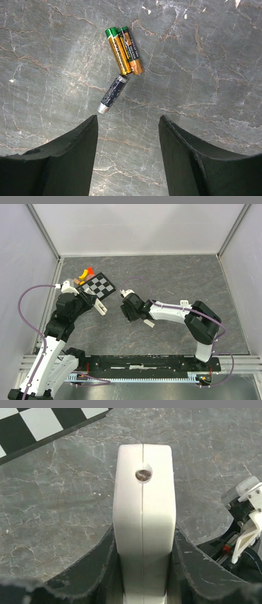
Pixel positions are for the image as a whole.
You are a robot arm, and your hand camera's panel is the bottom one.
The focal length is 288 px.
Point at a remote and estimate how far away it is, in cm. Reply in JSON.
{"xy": [145, 484], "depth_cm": 9.7}
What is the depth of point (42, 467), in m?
0.348
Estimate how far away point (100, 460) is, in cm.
39.5
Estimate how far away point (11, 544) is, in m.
0.314
